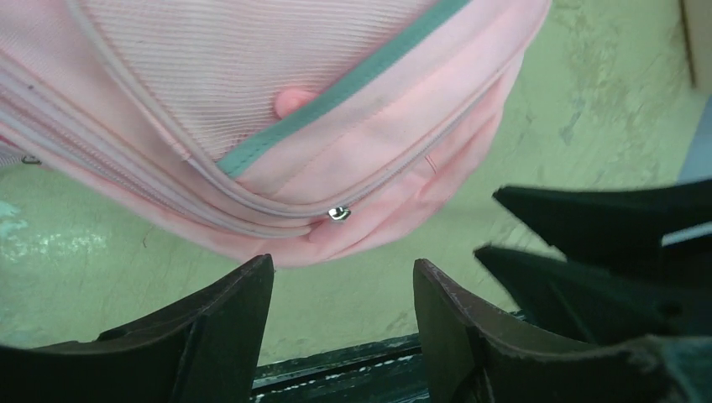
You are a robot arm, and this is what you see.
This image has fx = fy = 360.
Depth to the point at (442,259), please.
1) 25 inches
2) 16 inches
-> 2
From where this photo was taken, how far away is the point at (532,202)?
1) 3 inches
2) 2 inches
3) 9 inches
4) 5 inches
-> 3
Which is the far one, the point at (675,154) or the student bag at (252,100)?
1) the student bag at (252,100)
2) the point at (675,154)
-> 2
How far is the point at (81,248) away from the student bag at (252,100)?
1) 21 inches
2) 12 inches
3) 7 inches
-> 3
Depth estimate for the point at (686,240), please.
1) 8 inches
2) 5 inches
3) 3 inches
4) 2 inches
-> 1
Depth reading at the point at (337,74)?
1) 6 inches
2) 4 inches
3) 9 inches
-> 1
